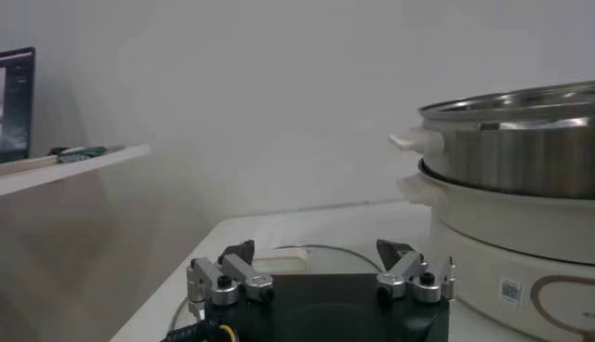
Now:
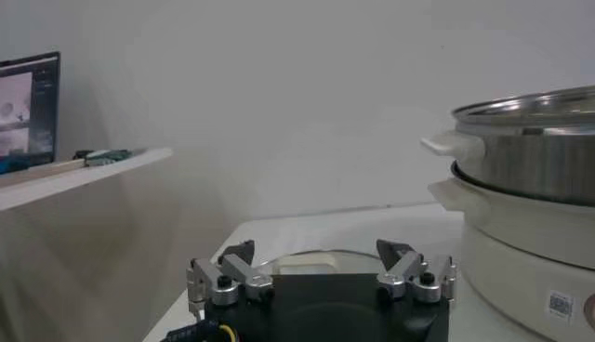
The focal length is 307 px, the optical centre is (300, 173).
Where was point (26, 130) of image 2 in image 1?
[0, 127]
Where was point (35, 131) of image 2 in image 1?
[9, 128]
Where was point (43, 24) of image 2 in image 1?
[17, 19]
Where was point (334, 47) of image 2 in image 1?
[312, 47]
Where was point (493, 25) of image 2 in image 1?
[465, 27]
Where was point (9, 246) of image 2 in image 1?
out of view
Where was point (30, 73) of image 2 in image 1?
[4, 69]
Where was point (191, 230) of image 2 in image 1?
[172, 229]
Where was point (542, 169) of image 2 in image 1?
[493, 162]
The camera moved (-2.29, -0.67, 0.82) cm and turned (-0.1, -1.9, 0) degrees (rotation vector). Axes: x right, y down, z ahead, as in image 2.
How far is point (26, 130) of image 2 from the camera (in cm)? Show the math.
Same point in image 1: (0, 127)
Lens distortion: small
Corrected for the turn = (0, 127) rotated by (0.1, 1.9, 0) degrees = (19, 128)
Shift in x = 19 − 26 = -7 px, too small to triangulate
Depth by eye ≈ 65.0 cm
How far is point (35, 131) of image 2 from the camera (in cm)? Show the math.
Same point in image 1: (9, 128)
Lens distortion: small
Corrected for the turn = (9, 128) rotated by (0.1, 1.9, 0) degrees = (28, 129)
Shift in x = 28 − 35 = -7 px, too small to triangulate
Depth by eye ≈ 64.5 cm
